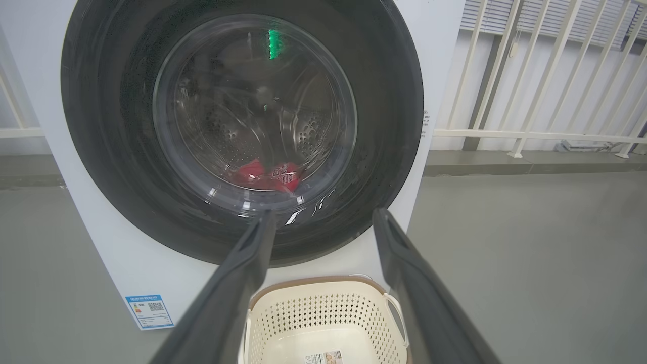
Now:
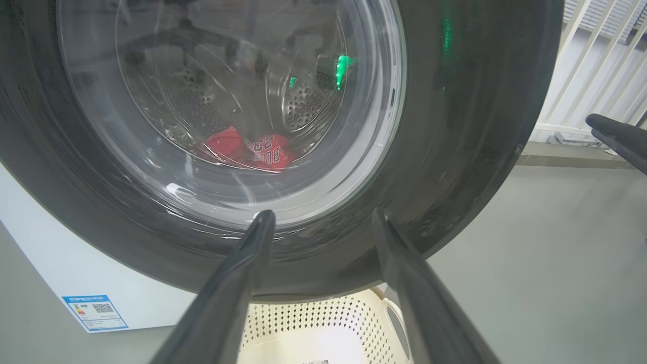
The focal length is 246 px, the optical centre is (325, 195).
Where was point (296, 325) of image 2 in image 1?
[312, 322]
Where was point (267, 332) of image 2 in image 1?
[287, 328]
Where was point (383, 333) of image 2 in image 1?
[388, 329]
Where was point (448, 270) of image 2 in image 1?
[451, 275]
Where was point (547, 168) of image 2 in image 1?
[555, 175]
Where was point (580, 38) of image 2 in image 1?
[572, 49]
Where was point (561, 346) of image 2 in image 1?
[562, 341]
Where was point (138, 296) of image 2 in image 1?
[183, 295]
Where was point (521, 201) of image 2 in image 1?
[527, 208]
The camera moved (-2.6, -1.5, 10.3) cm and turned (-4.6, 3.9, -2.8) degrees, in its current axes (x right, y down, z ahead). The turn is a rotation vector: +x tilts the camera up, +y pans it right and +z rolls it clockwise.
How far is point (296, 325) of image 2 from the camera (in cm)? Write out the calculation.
In image 1: (312, 322)
Lens distortion: small
Without the rotation = (312, 322) rotated by (4.6, -3.9, 2.8) degrees = (290, 298)
Parallax in y = 298 - 325 = -27 px
Pixels from centre = 298 - 195 = 103 px
Depth = (focal length * move down - pixels from centre * move ahead) / parallax = (246 * (-1.5) - 103 * 10.3) / (-27) = (-369 - 1060.9) / (-27) = -1429.9 / (-27) = 53.0 cm
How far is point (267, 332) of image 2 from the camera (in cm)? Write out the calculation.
In image 1: (287, 328)
Lens distortion: small
Without the rotation = (287, 328) rotated by (4.6, -3.9, 2.8) degrees = (266, 303)
Parallax in y = 303 - 332 = -29 px
Pixels from centre = 303 - 195 = 108 px
Depth = (focal length * move down - pixels from centre * move ahead) / parallax = (246 * (-1.5) - 108 * 10.3) / (-29) = (-369 - 1112.4) / (-29) = -1481.4 / (-29) = 51.1 cm
